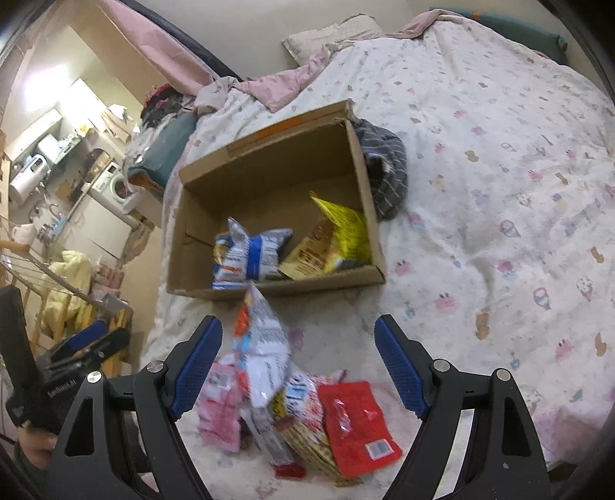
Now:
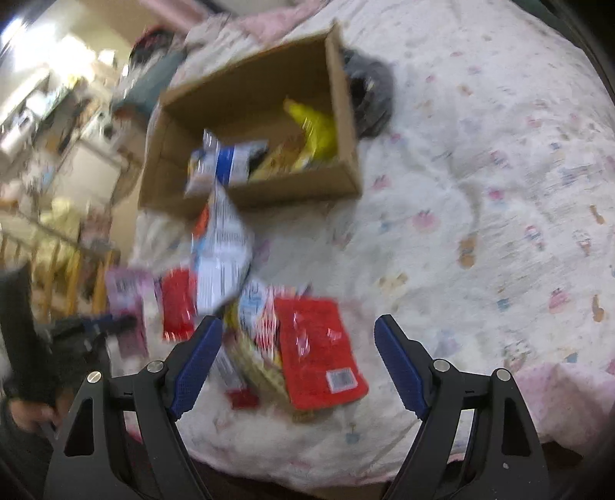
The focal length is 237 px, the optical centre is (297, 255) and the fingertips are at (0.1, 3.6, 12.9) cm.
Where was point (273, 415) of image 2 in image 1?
[317, 481]
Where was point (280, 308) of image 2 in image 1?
[323, 396]
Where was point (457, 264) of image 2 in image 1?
[474, 337]
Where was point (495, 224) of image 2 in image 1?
[506, 295]
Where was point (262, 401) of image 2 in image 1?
[307, 472]
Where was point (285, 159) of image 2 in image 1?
[312, 251]
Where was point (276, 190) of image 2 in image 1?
[308, 286]
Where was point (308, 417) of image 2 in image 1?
[354, 482]
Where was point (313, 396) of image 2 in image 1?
[357, 465]
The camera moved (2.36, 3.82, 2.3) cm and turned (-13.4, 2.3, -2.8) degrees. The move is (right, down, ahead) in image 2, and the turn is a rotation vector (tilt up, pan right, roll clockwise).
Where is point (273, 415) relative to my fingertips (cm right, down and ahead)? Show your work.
Same point in image 1: (317, 481)
Lens distortion: too large to triangulate
Depth ≈ 16.8 cm
Right of the camera ≈ -2.0 cm
Down from the camera ≈ 13.6 cm
From the fingertips = (right, down, depth) - fingertips = (-2.0, 13.6, 16.8) - (0.1, 3.6, 12.9) = (-2.1, 10.0, 3.9) cm
Would closing now pinch that exact spot? no
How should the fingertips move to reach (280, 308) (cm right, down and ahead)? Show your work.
Same point in image 1: (323, 396)
Lens distortion: too large to triangulate
Depth ≈ 18.6 cm
Right of the camera = (x - centre x) * depth / focal length = (280 - 297) * 18.6 / 237 = -1.3 cm
Down from the camera = (y - centre y) * depth / focal length = (308 - 255) * 18.6 / 237 = 4.2 cm
From the fingertips = (right, down, depth) - fingertips = (-1.3, 4.2, 18.6) - (0.1, 3.6, 12.9) = (-1.4, 0.6, 5.7) cm
Would closing now pinch that exact spot? no
